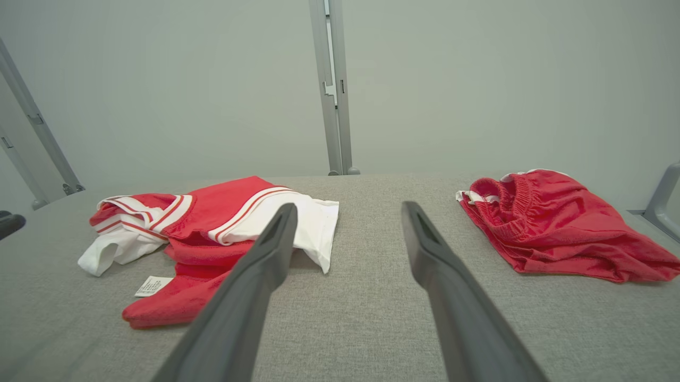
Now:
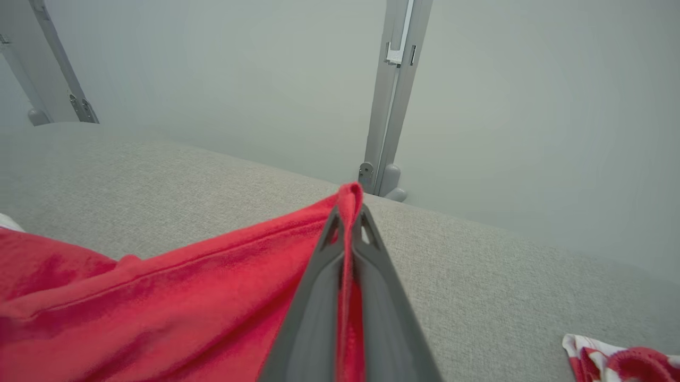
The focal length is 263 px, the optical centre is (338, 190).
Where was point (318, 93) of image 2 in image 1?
[282, 128]
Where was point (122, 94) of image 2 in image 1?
[116, 170]
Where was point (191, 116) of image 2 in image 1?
[182, 173]
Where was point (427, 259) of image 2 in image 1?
[376, 187]
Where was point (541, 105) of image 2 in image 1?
[435, 97]
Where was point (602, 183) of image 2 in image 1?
[497, 138]
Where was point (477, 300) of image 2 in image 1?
[407, 194]
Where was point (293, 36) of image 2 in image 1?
[256, 93]
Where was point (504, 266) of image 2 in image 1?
[422, 180]
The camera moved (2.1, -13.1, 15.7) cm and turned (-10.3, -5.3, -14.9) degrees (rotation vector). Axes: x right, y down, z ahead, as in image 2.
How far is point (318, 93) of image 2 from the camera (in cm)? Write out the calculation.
In image 1: (282, 128)
Lens distortion: small
Without the rotation = (282, 128) rotated by (10.3, 5.3, 14.9) degrees = (329, 67)
Disparity in y = 67 - 93 = -26 px
Pixels from centre = 67 - 190 = -123 px
Depth = (focal length * move down - pixels from centre * move ahead) / disparity = (263 * (-13.1) - (-123) * 15.7) / (-26) = (-3445.3 - (-1931.1)) / (-26) = -1514.2 / (-26) = 58.2 cm
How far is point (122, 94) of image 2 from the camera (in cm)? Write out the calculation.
In image 1: (116, 170)
Lens distortion: too large to triangulate
Estimated depth ≈ 76.8 cm
